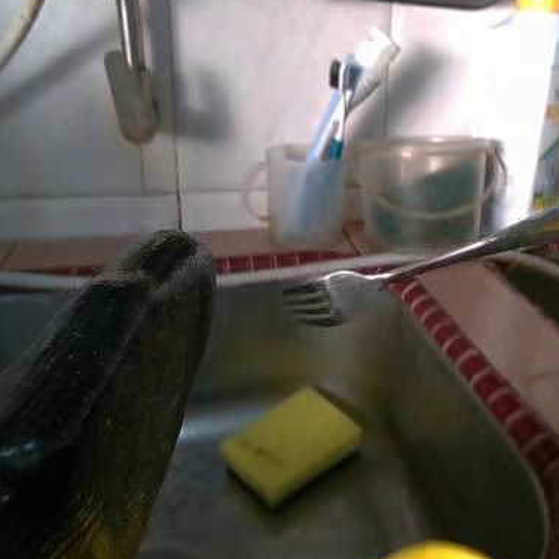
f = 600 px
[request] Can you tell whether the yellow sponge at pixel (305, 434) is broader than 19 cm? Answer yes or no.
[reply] No
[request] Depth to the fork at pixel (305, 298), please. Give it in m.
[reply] Around 0.496 m
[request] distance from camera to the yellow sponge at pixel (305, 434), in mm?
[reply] Around 486 mm
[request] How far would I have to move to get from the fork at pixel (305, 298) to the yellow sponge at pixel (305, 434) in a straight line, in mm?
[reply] Around 110 mm
